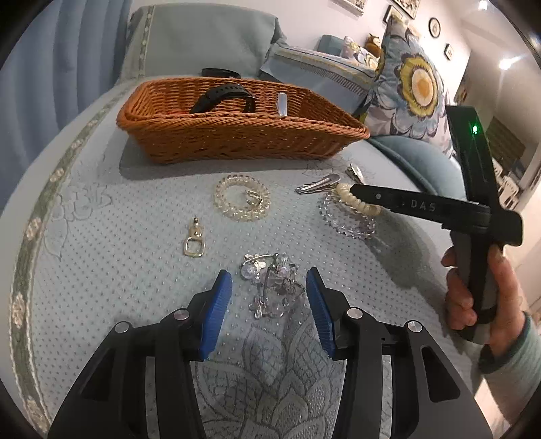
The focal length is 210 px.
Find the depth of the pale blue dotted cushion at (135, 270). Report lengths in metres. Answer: I'd say 0.113 metres.
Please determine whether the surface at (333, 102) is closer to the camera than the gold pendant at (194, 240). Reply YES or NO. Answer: NO
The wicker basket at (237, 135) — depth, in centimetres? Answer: The wicker basket at (237, 135) sits about 18.3 centimetres away.
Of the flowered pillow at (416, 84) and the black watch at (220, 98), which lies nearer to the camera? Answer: That's the black watch.
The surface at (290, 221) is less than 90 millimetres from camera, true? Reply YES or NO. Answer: NO
